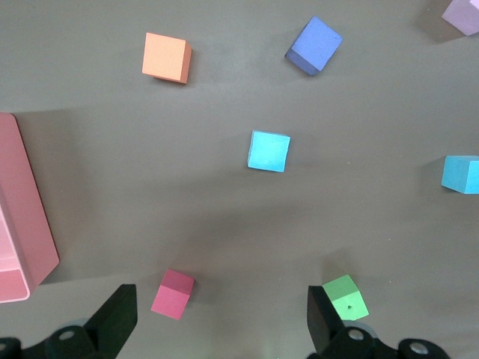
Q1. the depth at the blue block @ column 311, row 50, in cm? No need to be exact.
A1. 44 cm.

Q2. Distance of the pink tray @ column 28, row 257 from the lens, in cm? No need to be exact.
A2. 49 cm.

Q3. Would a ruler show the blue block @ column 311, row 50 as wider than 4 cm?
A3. Yes.

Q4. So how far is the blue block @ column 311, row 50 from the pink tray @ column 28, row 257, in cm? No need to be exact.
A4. 58 cm.

